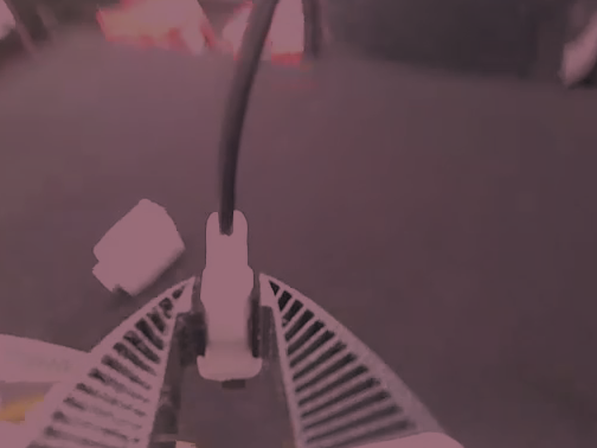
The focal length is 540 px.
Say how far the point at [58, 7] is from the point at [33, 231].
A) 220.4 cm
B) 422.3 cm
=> A)
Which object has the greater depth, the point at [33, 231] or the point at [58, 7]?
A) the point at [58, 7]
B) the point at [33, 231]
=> A)
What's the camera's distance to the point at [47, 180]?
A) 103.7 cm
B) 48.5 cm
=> B)
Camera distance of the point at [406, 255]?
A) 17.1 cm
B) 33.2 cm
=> B)
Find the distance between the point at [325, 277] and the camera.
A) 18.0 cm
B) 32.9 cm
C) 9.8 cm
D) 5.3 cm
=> B)
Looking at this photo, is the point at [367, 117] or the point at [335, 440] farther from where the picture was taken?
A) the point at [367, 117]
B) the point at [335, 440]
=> A)
